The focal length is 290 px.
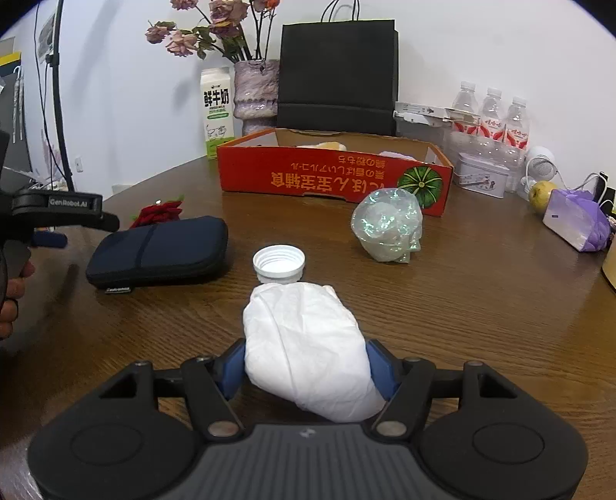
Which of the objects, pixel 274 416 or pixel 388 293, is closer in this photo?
pixel 274 416

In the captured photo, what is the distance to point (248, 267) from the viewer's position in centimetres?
24.6

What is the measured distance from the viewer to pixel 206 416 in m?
0.06

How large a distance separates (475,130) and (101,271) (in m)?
0.67

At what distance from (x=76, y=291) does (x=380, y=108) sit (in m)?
0.57

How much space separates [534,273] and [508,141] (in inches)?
15.39

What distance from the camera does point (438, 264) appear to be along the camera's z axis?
25.6 centimetres

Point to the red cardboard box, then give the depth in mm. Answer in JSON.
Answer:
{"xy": [335, 181], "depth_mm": 360}

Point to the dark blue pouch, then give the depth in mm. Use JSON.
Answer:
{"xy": [158, 250], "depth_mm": 215}

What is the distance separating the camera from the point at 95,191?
1.20 metres

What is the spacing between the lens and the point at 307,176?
0.37 m

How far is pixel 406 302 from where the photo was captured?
211 mm

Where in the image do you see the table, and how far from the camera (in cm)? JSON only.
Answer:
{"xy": [481, 308], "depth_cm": 20.4}

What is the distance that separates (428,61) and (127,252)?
2.233ft

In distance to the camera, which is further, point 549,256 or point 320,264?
point 549,256

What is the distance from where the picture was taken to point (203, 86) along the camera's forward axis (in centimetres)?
52.3

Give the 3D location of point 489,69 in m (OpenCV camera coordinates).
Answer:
(0.401, -0.462, 0.412)

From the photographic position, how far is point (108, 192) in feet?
3.77

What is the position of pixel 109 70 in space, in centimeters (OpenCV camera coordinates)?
(-84.9, -88.3, 74.3)

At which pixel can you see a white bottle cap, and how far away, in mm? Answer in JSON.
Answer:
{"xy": [279, 264], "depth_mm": 219}

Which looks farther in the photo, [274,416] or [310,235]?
[310,235]

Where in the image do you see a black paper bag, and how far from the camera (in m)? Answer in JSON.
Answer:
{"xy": [339, 73], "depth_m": 0.473}

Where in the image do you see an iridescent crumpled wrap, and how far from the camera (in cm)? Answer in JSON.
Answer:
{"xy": [387, 227], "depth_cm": 22.4}
